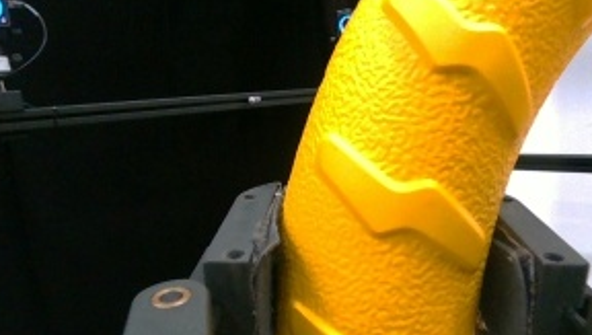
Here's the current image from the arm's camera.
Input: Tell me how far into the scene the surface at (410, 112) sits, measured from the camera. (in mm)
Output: 66
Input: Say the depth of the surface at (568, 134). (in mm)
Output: 1479
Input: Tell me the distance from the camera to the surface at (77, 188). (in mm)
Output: 977
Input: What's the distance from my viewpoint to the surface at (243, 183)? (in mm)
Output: 1216
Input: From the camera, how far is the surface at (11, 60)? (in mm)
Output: 877
